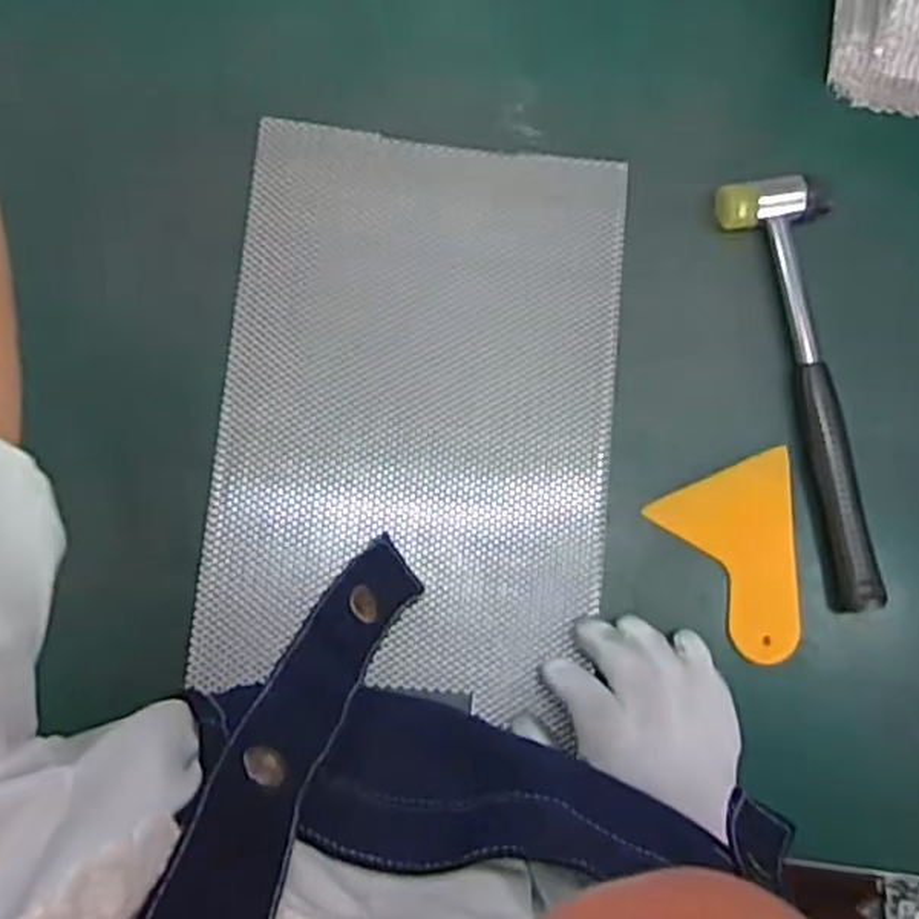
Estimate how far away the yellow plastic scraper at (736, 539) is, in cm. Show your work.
Edges: (769, 448), (767, 665)
Physical size ~ 11.4 cm
Size in pixels = sqrt((769 - 767)**2 + (665 - 448)**2) = 217 px
Focal length ~ 920 px
Distance = focal length * physical size / size in pixels = 920 * 11.4 / 217 = 48.3 cm
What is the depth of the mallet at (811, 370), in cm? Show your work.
Edges: (773, 177), (836, 612)
Physical size ~ 24.0 cm
Size in pixels = sqrt((836 - 773)**2 + (612 - 177)**2) = 440 px
Distance = focal length * physical size / size in pixels = 920 * 24.0 / 440 = 50.2 cm
